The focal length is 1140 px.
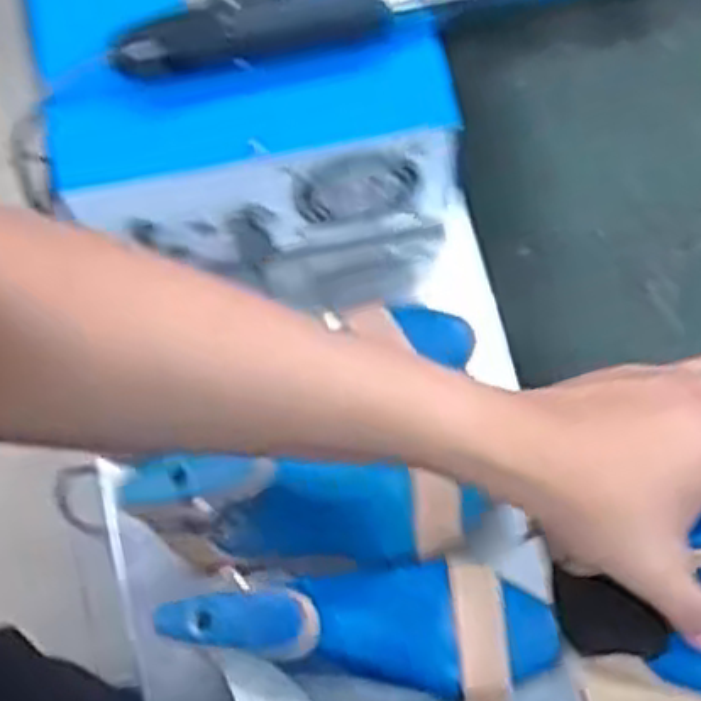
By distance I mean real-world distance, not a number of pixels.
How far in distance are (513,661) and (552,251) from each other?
0.367m

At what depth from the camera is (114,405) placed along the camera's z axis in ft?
1.494

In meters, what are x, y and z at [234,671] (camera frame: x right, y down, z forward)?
(-0.069, 0.190, 0.662)

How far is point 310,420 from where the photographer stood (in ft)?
1.513

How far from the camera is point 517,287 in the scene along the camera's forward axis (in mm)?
941

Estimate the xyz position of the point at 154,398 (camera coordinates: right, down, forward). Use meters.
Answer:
(-0.076, 0.020, 0.453)

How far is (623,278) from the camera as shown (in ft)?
3.022

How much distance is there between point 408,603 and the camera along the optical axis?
715 millimetres

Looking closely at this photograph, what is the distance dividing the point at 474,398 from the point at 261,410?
0.291 feet

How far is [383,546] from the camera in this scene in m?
0.731

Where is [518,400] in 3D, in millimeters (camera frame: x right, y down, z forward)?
(72, 22, 484)

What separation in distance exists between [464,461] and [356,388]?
0.055 metres

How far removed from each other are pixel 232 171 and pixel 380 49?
0.406 feet

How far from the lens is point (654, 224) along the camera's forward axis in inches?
35.67

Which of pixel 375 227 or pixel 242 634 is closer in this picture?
pixel 242 634

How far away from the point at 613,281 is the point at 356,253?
0.704 feet

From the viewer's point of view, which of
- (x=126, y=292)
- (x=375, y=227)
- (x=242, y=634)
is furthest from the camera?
(x=375, y=227)

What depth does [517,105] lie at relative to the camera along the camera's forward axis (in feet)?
3.299

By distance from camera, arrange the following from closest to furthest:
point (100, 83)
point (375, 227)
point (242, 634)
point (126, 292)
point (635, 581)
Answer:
point (126, 292) → point (635, 581) → point (242, 634) → point (100, 83) → point (375, 227)

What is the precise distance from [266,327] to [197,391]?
37 mm

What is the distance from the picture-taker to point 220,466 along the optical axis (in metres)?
0.677

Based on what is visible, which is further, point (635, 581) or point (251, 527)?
point (251, 527)
